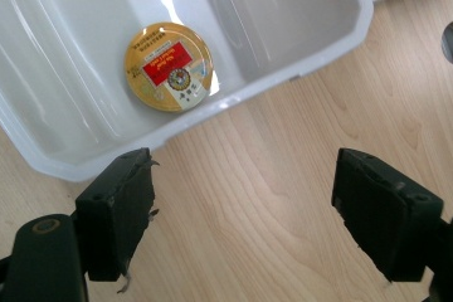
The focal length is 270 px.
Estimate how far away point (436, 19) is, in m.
0.29
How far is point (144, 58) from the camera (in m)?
0.21
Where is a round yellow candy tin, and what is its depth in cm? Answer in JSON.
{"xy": [169, 59], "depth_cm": 21.3}
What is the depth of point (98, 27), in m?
0.23
